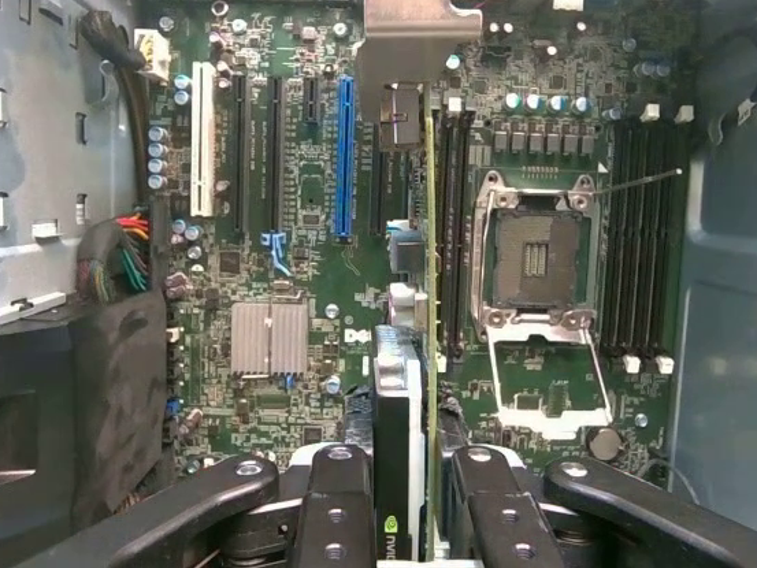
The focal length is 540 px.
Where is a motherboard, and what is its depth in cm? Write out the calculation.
Position in the image: (297, 226)
Edge pixels: (173, 227), (682, 225)
Span in the image = √((682 − 173)² + (227 − 225)²) = 509 px
Real span ≈ 30.5 cm
Depth = focal length × real span / span in the image = 540 × 30.5 / 509 = 32.4 cm
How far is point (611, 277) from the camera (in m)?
0.325
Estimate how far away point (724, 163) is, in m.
0.299
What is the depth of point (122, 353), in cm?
24.6
